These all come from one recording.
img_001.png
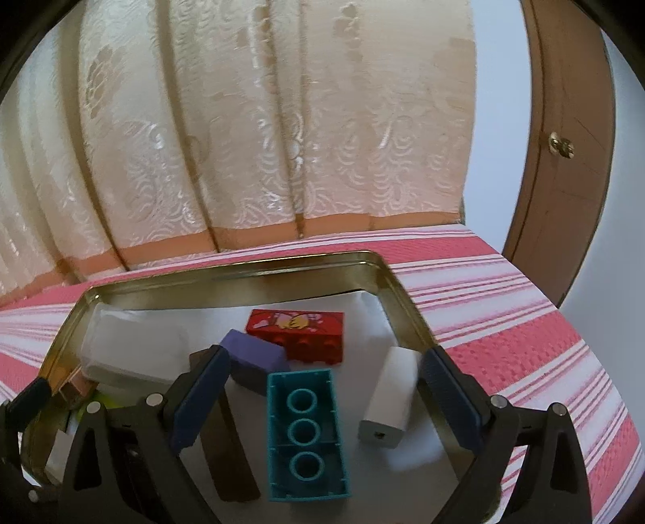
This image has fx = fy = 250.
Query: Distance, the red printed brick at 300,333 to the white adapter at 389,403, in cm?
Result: The red printed brick at 300,333 and the white adapter at 389,403 are 6.9 centimetres apart.
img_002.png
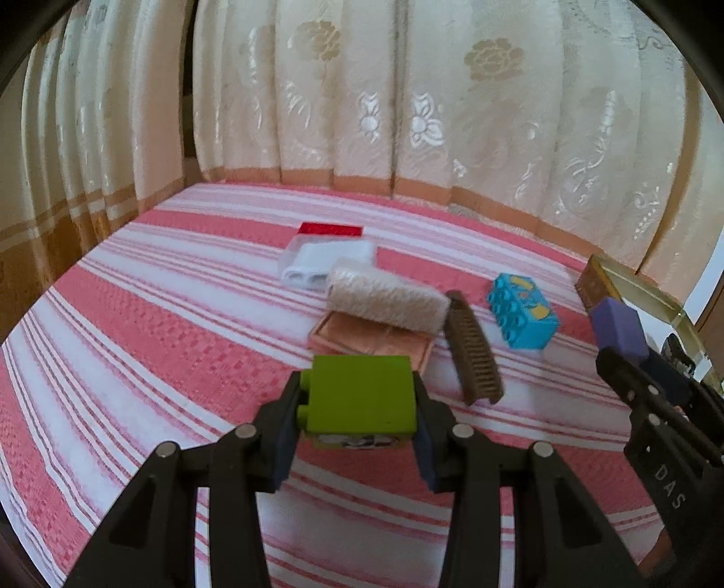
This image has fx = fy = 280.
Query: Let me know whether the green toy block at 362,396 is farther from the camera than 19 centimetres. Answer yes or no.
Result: no
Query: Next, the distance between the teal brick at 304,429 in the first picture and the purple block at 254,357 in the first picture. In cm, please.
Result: Going straight from the teal brick at 304,429 in the first picture to the purple block at 254,357 in the first picture covers 4.9 centimetres.
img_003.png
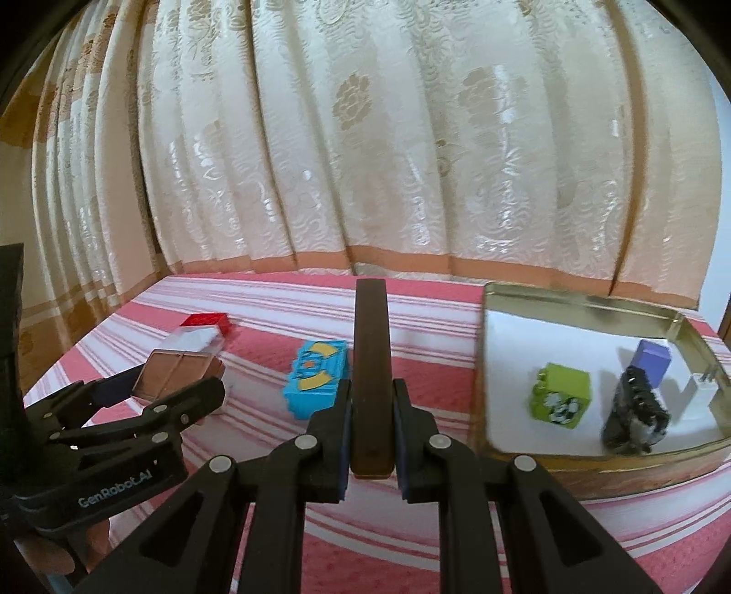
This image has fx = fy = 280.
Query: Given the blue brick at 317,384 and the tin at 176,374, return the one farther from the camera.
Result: Depth comparison of the blue brick at 317,384 and the tin at 176,374: the farther is the blue brick.
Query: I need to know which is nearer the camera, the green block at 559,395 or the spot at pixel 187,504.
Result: Of the green block at 559,395 and the spot at pixel 187,504, the lower depth value goes to the spot at pixel 187,504.
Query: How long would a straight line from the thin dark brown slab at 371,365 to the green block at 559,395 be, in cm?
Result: distance from the thin dark brown slab at 371,365 to the green block at 559,395 is roughly 14.1 centimetres
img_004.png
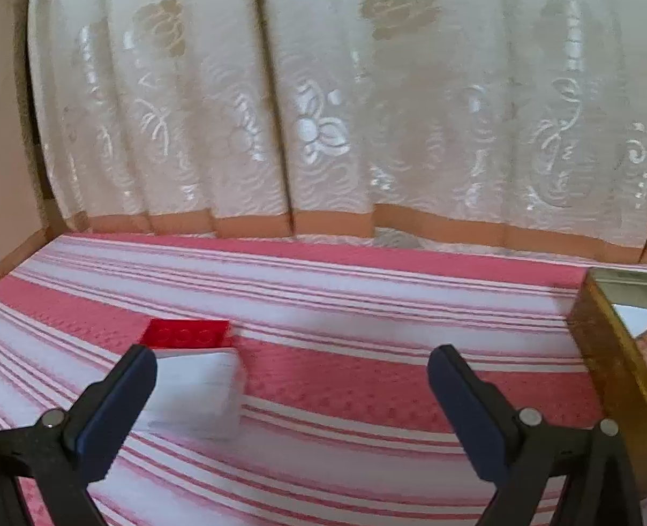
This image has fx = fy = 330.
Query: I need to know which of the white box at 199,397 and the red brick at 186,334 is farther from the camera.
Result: In terms of distance to the camera, between the white box at 199,397 and the red brick at 186,334 the larger belongs to the red brick.
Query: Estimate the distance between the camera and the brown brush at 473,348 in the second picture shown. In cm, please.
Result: Looking through the camera, the brown brush at 473,348 in the second picture shown is about 18.0 centimetres away.
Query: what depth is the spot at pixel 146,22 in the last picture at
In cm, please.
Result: The range from the camera to the spot at pixel 146,22 in the last picture is 25.3 centimetres.
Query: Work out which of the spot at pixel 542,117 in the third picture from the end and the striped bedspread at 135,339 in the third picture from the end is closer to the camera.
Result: In the depth comparison of the spot at pixel 542,117 in the third picture from the end and the striped bedspread at 135,339 in the third picture from the end, the closer one is the striped bedspread at 135,339 in the third picture from the end.
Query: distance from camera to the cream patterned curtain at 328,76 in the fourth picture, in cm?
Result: The camera is separated from the cream patterned curtain at 328,76 in the fourth picture by 26.2 centimetres.
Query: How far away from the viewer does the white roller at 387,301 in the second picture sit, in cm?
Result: The depth at the white roller at 387,301 in the second picture is 17.1 centimetres.
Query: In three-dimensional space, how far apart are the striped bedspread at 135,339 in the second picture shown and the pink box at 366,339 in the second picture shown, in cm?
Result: Taking depth into account, the striped bedspread at 135,339 in the second picture shown and the pink box at 366,339 in the second picture shown are 18.2 centimetres apart.
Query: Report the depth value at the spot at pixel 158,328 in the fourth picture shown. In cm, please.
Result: The depth at the spot at pixel 158,328 in the fourth picture shown is 21.2 centimetres.
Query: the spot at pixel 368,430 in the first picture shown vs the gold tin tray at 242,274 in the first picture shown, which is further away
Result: Depth comparison of the spot at pixel 368,430 in the first picture shown and the gold tin tray at 242,274 in the first picture shown: the farther is the gold tin tray at 242,274 in the first picture shown.
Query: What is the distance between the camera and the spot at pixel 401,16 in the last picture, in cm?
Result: By my estimate, the spot at pixel 401,16 in the last picture is 24.9 centimetres from the camera.
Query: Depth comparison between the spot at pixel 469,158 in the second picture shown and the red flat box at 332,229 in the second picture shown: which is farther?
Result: Looking at the spot at pixel 469,158 in the second picture shown and the red flat box at 332,229 in the second picture shown, the one further back is the spot at pixel 469,158 in the second picture shown.
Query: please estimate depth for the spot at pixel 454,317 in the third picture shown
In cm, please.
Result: The estimated depth of the spot at pixel 454,317 in the third picture shown from the camera is 31.5 centimetres.
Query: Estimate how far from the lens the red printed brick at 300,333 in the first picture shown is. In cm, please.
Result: The distance between the lens and the red printed brick at 300,333 in the first picture shown is 15.0 centimetres.
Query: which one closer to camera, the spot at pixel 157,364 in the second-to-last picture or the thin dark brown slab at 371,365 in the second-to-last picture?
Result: Between the spot at pixel 157,364 in the second-to-last picture and the thin dark brown slab at 371,365 in the second-to-last picture, the lens is nearest to the thin dark brown slab at 371,365 in the second-to-last picture.
